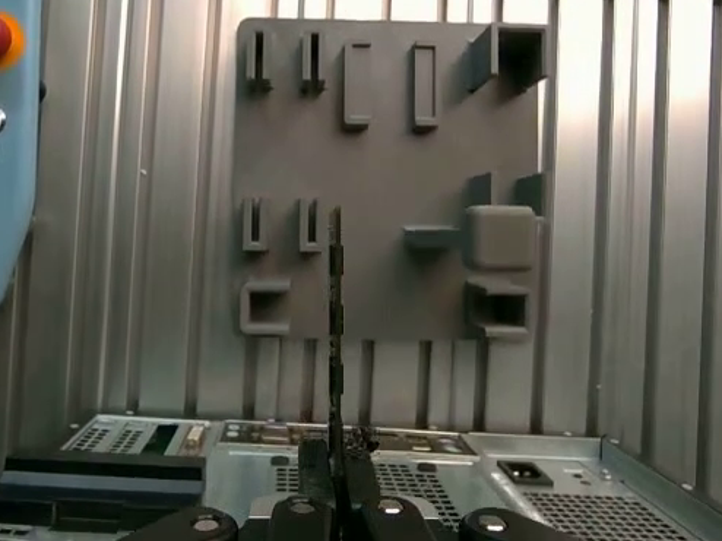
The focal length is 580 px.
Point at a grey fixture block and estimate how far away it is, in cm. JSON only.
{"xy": [500, 234], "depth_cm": 25.3}
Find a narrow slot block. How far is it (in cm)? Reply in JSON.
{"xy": [358, 70], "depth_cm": 38.4}
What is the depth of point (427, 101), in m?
0.38
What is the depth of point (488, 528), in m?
0.11
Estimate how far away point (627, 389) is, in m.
0.40
